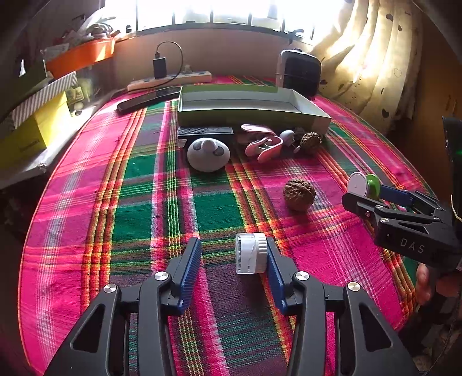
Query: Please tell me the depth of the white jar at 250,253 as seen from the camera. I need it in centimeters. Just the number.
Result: 10.1
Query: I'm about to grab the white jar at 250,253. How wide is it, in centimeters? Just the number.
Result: 1.9
